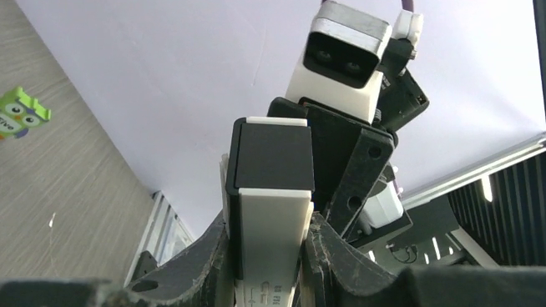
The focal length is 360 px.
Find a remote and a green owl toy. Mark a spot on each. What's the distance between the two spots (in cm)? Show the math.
Remote: pixel (270, 220), depth ≈ 9.8 cm
Green owl toy: pixel (10, 115), depth ≈ 42.4 cm
Offset in the image plane ≈ 32.7 cm
Depth offset = 42.4 − 9.8 = 32.6 cm
Distance = √(offset in the image plane² + depth offset²) = √(32.7² + 32.6²) = 46.2 cm
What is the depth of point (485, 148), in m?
0.90
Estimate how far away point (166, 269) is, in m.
0.08
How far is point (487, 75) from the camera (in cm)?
82.1
